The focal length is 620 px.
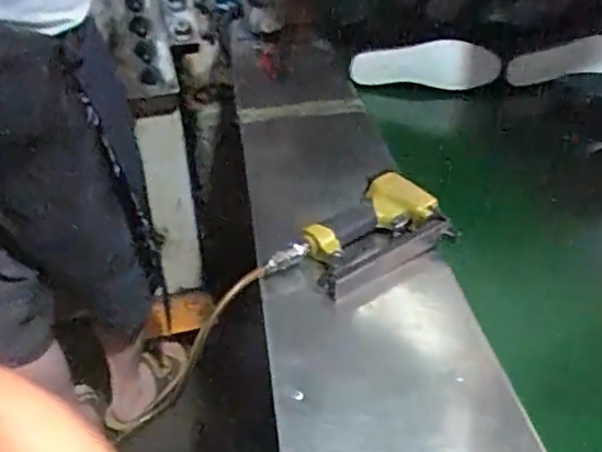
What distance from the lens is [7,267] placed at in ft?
3.257

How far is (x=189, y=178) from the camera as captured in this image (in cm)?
159.5

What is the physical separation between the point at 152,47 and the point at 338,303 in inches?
33.66

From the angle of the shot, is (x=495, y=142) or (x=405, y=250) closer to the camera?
(x=405, y=250)

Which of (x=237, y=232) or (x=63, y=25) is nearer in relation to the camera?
(x=63, y=25)

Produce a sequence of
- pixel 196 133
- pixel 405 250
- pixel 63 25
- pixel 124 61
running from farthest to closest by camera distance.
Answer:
pixel 196 133, pixel 124 61, pixel 63 25, pixel 405 250

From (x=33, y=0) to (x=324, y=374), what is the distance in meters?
0.587

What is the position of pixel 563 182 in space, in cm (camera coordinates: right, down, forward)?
(48.0, -7.9, 114.2)

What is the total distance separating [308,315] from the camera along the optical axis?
0.688m

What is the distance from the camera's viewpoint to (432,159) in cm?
136.9

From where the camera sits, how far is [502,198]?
1301mm

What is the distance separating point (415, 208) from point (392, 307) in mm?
140

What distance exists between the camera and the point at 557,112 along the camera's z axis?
1095mm

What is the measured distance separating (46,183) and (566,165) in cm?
87.0

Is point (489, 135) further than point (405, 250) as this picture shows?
Yes

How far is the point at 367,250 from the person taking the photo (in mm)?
728

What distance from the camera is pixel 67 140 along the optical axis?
0.871 meters

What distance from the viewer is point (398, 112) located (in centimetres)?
130.7

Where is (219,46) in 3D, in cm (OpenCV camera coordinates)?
(-19.2, -42.4, 147.5)

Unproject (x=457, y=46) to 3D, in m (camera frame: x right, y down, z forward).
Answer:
(0.283, -0.323, 1.128)

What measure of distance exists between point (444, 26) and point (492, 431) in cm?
72.2

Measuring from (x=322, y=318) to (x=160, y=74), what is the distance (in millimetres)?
842

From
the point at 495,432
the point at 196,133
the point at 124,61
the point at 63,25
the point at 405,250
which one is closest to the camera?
the point at 495,432
